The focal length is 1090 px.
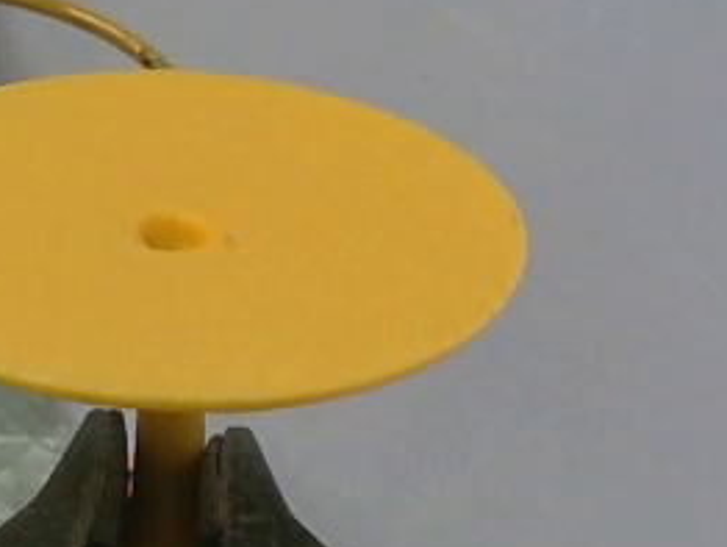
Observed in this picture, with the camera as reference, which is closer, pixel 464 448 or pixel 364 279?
pixel 364 279

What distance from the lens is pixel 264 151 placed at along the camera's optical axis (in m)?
0.13

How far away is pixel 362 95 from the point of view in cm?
38.7

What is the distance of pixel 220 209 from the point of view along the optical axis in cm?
11.9

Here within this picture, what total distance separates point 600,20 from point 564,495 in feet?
0.50

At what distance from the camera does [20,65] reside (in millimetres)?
526

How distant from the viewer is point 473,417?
39.0 centimetres

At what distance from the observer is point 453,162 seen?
134mm

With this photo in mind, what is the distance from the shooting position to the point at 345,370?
98mm

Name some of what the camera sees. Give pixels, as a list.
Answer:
- orange wine glass (173,242)

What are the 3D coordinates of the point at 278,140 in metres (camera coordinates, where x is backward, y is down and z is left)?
(-0.134, -0.016, 0.011)

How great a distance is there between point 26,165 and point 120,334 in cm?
3.3

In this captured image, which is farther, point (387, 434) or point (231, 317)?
point (387, 434)

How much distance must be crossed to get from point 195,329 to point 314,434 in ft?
1.16

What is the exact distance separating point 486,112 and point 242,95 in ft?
0.73

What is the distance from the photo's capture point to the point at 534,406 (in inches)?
14.62

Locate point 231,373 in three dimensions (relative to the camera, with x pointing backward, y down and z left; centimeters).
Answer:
(-9.6, 0.9, 1.2)

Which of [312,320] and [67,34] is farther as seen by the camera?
[67,34]
